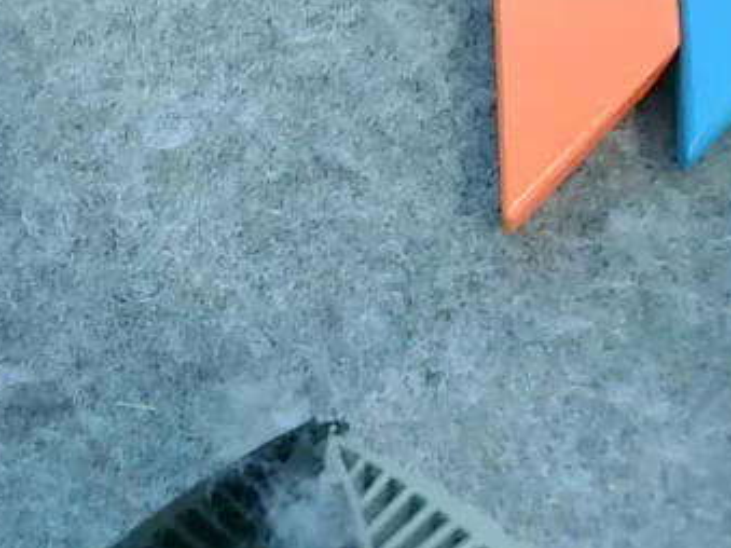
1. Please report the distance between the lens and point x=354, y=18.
0.152 metres
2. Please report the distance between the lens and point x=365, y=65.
0.151 metres
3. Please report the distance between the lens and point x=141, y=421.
0.145 metres
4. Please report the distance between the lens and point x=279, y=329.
0.145 metres
